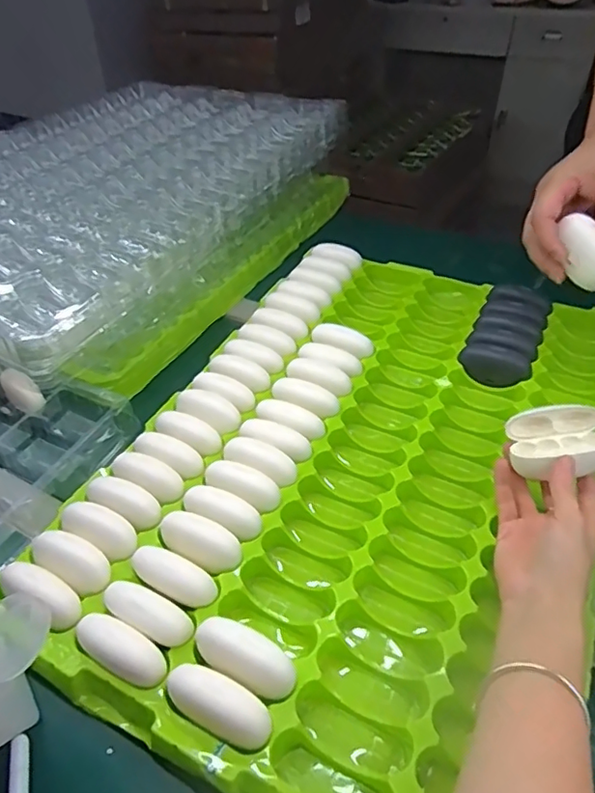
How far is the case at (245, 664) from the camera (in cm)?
35.8
